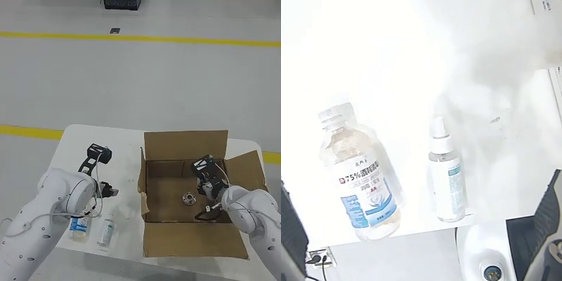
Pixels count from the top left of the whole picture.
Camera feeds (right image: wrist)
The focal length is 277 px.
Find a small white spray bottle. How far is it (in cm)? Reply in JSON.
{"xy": [446, 183], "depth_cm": 34.8}
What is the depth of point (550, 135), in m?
0.350
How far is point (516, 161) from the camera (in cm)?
36.8
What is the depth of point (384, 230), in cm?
35.7
